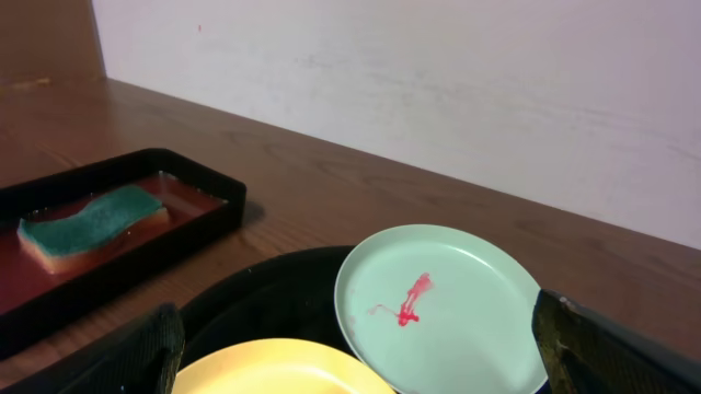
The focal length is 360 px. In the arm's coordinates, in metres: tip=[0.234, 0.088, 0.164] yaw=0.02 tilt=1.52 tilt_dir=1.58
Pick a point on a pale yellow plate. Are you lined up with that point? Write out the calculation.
Pale yellow plate: at (266, 366)
Spot straight below the gripper: below the picture
Error right in the picture: about -0.041 m
Error up in the picture: about 0.101 m
Picture right, in the arm's axes = (cos(yaw), sin(yaw)) = (cos(0.02), sin(0.02)) = (1.000, 0.020)
Picture up, in the arm's axes = (-sin(yaw), cos(yaw)) = (-0.020, 1.000)
Move = error right * picture right + error up * picture up = -0.041 * (1.000, 0.020) + 0.101 * (-0.020, 1.000) = (-0.043, 0.100) m
Goal = tip + move = (0.234, 0.088) + (-0.043, 0.100) = (0.191, 0.188) m
Length of the move = sqrt((-0.043)^2 + 0.100^2) = 0.109 m
Lined up (within 0.02 m)? 0.109 >= 0.02, so no
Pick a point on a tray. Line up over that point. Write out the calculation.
Tray: at (45, 299)
Spot straight below the gripper: below the picture
Error right in the picture: about -0.205 m
Error up in the picture: about 0.122 m
Picture right, in the arm's axes = (cos(yaw), sin(yaw)) = (cos(0.02), sin(0.02)) = (1.000, 0.020)
Picture up, in the arm's axes = (-sin(yaw), cos(yaw)) = (-0.020, 1.000)
Move = error right * picture right + error up * picture up = -0.205 * (1.000, 0.020) + 0.122 * (-0.020, 1.000) = (-0.207, 0.118) m
Goal = tip + move = (0.234, 0.088) + (-0.207, 0.118) = (0.027, 0.206) m
Length of the move = sqrt((-0.207)^2 + 0.118^2) = 0.238 m
Lined up already (within 0.02 m)? 0.238 >= 0.02, so no
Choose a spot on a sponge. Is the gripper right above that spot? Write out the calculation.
Sponge: at (67, 242)
Spot straight below the gripper: below the picture
Error right in the picture: about -0.243 m
Error up in the picture: about 0.197 m
Picture right, in the arm's axes = (cos(yaw), sin(yaw)) = (cos(0.02), sin(0.02)) = (1.000, 0.020)
Picture up, in the arm's axes = (-sin(yaw), cos(yaw)) = (-0.020, 1.000)
Move = error right * picture right + error up * picture up = -0.243 * (1.000, 0.020) + 0.197 * (-0.020, 1.000) = (-0.247, 0.192) m
Goal = tip + move = (0.234, 0.088) + (-0.247, 0.192) = (-0.013, 0.280) m
Length of the move = sqrt((-0.247)^2 + 0.192^2) = 0.313 m
Lined up (within 0.02 m)? 0.313 >= 0.02, so no
